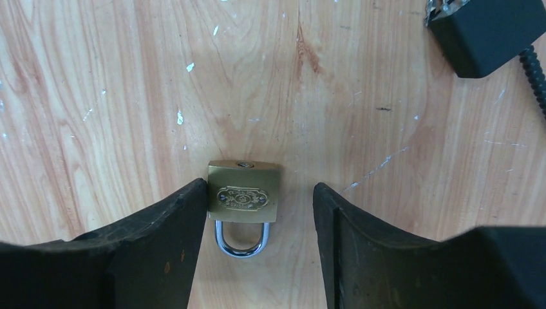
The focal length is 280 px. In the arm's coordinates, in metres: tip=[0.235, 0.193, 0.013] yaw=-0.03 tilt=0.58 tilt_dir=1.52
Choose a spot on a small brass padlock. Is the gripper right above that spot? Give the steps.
Small brass padlock: pixel (243, 180)
Where the gripper would land: (259, 186)
Offset right in the image ≈ -0.008 m
Offset up in the image ≈ 0.007 m
Image right, in the arm's axes = (cos(yaw), sin(yaw)) = (cos(-0.03), sin(-0.03)) = (1.000, -0.030)
Image up, in the arm's axes = (-sin(yaw), cos(yaw)) = (0.030, 1.000)
Move = offset right × image right + offset up × image up = -0.008 × (1.000, -0.030) + 0.007 × (0.030, 1.000) = (-0.008, 0.007) m
New position = tip + move = (0.235, 0.193) + (-0.008, 0.007) = (0.227, 0.200) m
Distance to move = √((-0.008)² + 0.007²) = 0.011 m
Lined up (within 0.02 m)? 0.011 < 0.02, so yes
